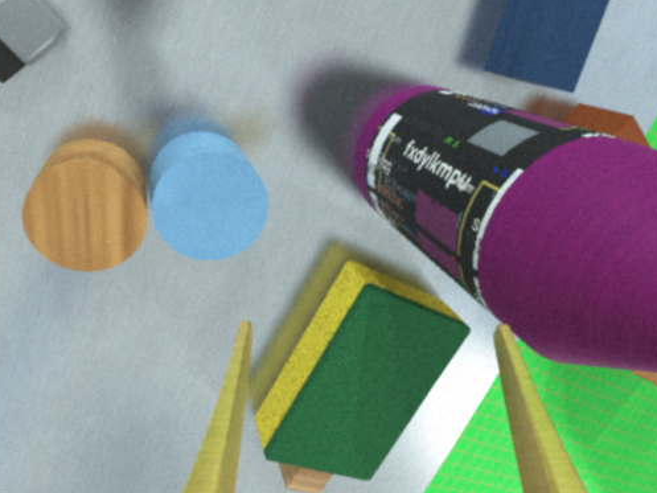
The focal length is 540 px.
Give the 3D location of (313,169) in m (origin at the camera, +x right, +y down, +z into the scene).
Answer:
(-0.007, -0.037, 0.258)

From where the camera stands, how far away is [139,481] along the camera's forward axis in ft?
0.985

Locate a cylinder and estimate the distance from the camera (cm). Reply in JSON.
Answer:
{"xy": [206, 197], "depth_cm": 21.1}

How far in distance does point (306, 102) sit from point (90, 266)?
0.115 metres

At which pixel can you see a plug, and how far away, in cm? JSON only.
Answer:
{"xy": [15, 35], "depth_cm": 19.0}

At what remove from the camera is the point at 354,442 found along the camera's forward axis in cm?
29.4

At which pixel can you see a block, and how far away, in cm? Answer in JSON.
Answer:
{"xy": [551, 19], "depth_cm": 23.4}

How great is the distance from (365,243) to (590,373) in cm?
21.6

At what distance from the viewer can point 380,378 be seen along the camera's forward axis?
0.921 feet

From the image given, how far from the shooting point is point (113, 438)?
0.284 m

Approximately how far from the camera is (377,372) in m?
0.278

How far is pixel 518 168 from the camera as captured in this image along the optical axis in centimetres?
16.2

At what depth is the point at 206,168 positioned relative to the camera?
0.206 meters

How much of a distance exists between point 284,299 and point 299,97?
0.103 meters

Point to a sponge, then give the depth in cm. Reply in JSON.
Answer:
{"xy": [358, 374], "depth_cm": 27.5}

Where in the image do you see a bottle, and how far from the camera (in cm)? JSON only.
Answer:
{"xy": [566, 234], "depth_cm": 14.1}

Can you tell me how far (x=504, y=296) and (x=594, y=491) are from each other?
386 mm

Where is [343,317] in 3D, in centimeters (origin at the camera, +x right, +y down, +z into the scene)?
(0.7, 3.5, 26.7)

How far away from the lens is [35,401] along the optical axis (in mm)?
261
